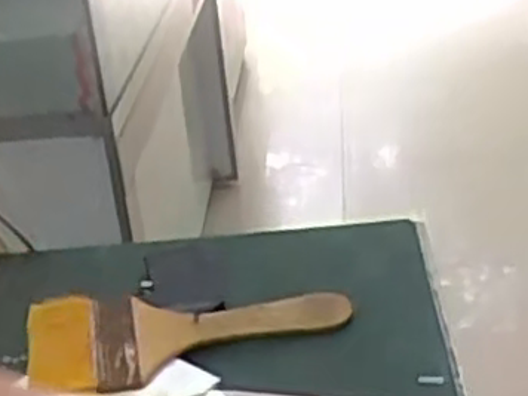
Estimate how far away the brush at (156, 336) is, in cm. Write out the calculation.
Opposite edges: (25, 324), (350, 320)
Physical size across the line of sight ≈ 16.7 cm
Size in pixels = √((350 - 25)² + (324 - 320)²) = 325 px
Focal length ≈ 980 px
Depth = focal length · physical size / size in pixels = 980 · 16.7 / 325 = 50.4 cm
